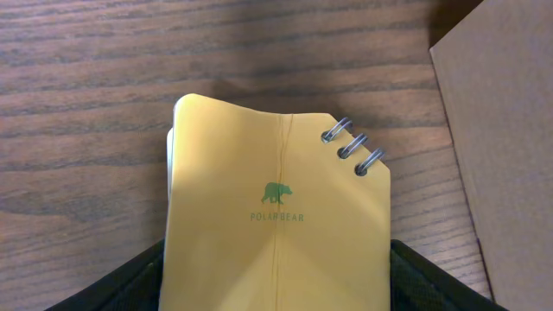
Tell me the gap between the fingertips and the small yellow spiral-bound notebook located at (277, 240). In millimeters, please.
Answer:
14 millimeters.
